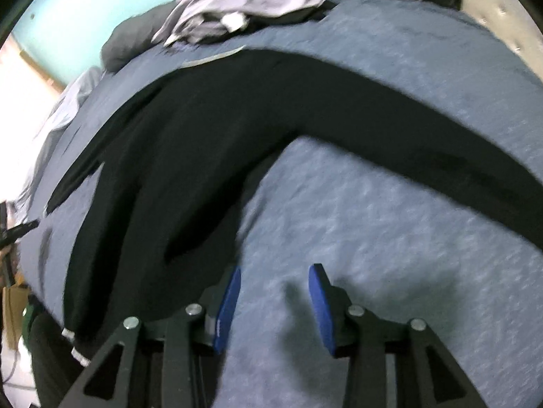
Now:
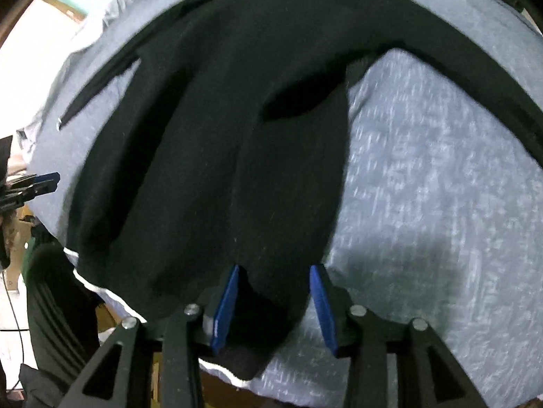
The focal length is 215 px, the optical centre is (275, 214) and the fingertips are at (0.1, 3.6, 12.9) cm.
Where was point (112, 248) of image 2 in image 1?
[99, 332]
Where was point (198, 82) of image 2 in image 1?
[143, 197]
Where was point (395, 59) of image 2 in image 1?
[294, 153]
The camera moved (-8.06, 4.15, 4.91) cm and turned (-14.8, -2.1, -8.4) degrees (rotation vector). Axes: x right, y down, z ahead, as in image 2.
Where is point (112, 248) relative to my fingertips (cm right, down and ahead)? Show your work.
Same point in image 1: (99, 332)
Lens distortion: too large to triangulate
Estimated depth ≈ 18.1 cm
Right of the camera ≈ -17.8 cm
Down from the camera ≈ 3.7 cm
From the fingertips = (right, down, depth) - fingertips = (-17.8, 3.7, 18.1) - (0.1, 3.6, 12.9) = (-17.9, 0.1, 5.2) cm
Between the fingers? no
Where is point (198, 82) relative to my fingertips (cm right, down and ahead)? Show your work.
Same point in image 1: (143, 197)
Lens distortion: too large to triangulate
Estimated depth ≈ 19.1 cm
Right of the camera ≈ -8.4 cm
Down from the camera ≈ -14.4 cm
From the fingertips = (right, down, depth) - fingertips = (-8.4, -14.4, 19.1) - (0.1, 3.6, 12.9) = (-8.5, -18.0, 6.2) cm
Between the fingers? no
